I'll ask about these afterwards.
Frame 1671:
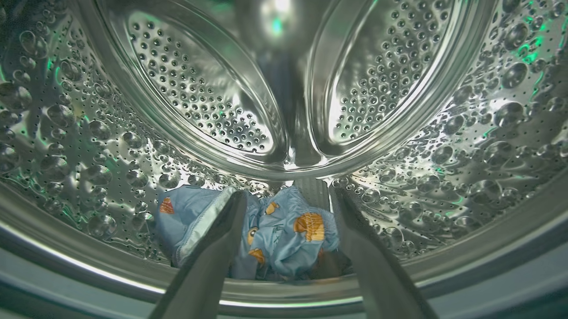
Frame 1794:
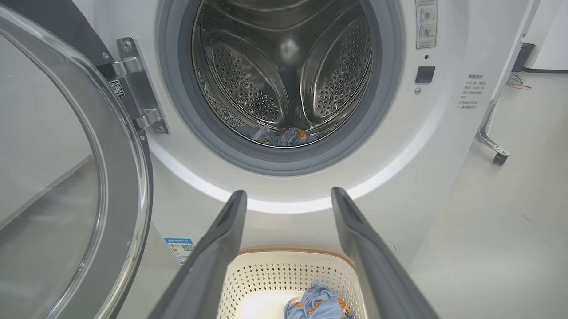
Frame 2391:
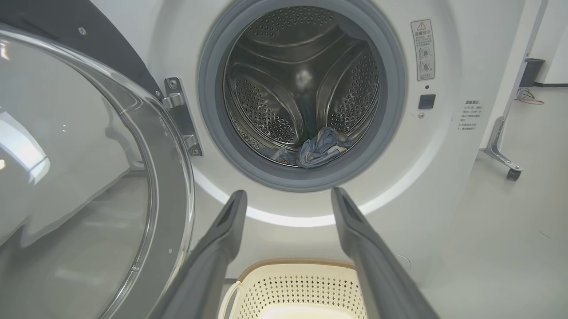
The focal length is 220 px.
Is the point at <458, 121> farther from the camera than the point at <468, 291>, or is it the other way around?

point at <468, 291>

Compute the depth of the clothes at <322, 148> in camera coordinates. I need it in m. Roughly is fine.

0.42

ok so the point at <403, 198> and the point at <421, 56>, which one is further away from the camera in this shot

point at <403, 198>

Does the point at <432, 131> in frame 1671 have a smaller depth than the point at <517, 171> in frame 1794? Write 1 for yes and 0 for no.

1

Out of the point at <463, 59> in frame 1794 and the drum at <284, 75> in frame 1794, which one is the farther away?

drum at <284, 75> in frame 1794

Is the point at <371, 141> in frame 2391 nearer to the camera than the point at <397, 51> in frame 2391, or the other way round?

point at <397, 51> in frame 2391

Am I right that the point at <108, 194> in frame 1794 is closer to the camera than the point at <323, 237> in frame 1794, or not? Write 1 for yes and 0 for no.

1

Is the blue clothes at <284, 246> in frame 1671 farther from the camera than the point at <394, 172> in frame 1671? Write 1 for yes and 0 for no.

0

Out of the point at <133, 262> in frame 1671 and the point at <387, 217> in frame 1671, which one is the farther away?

point at <387, 217> in frame 1671

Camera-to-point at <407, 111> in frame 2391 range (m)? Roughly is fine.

0.35

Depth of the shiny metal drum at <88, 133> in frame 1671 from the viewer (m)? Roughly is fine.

0.26

